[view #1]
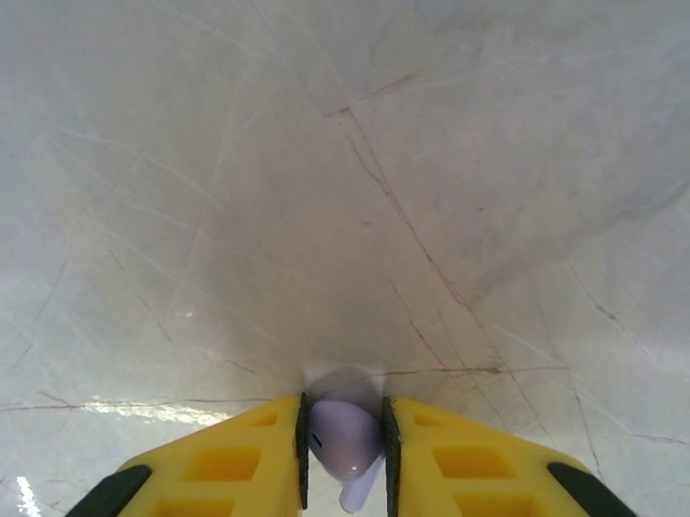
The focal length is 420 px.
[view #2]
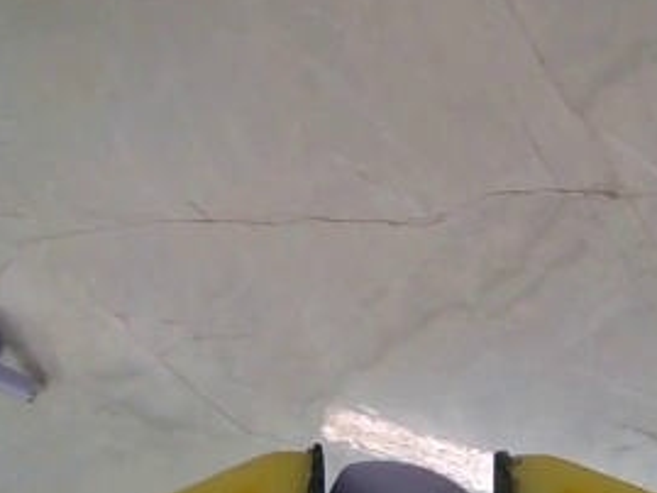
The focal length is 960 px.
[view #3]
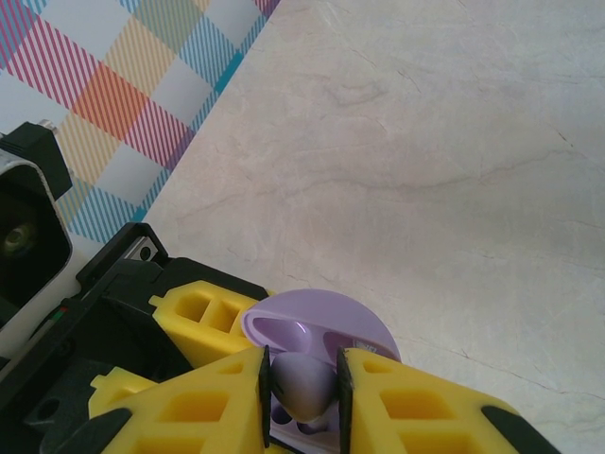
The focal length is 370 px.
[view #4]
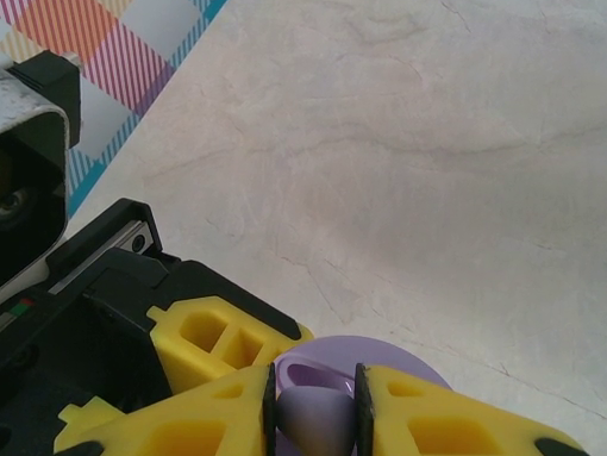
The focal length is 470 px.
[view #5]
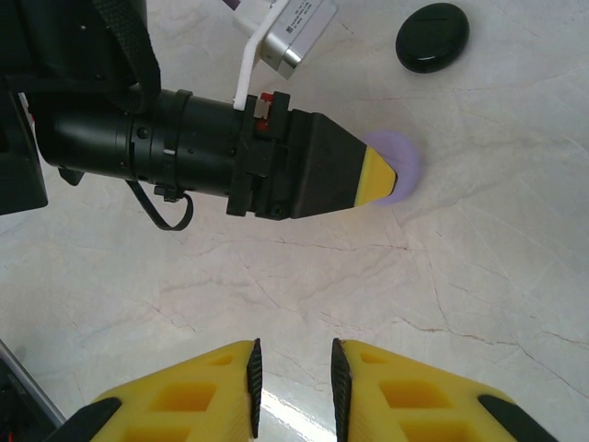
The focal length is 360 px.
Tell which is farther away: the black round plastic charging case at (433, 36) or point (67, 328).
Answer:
Point (67, 328)
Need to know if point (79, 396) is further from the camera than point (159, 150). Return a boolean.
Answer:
True
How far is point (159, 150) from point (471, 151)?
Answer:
0.193 meters
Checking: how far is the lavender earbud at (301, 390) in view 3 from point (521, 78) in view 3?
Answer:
0.369 meters
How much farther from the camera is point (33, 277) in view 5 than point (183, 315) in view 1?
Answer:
0.387 meters
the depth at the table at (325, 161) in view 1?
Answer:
0.071 meters
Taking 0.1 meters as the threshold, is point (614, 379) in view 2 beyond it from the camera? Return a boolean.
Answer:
True
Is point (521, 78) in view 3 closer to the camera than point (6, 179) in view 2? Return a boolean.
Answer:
False
